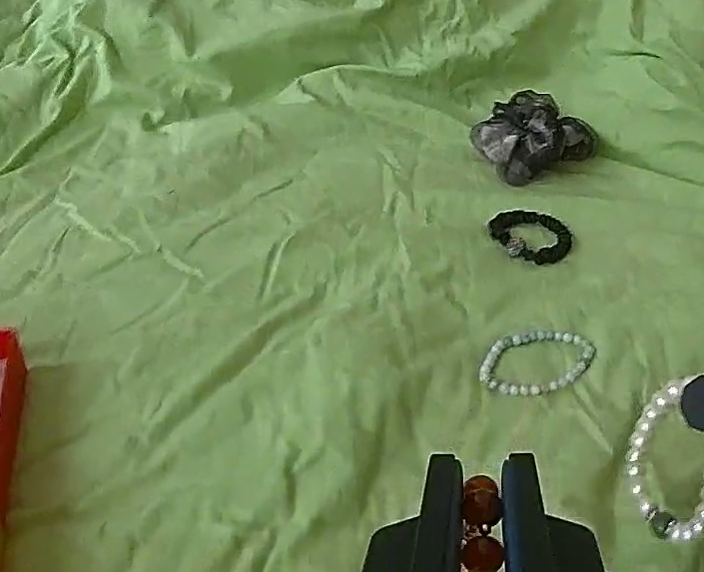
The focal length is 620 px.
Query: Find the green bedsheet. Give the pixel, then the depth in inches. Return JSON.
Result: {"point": [238, 207], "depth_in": 17.6}
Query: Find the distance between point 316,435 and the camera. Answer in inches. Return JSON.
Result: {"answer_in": 11.3}
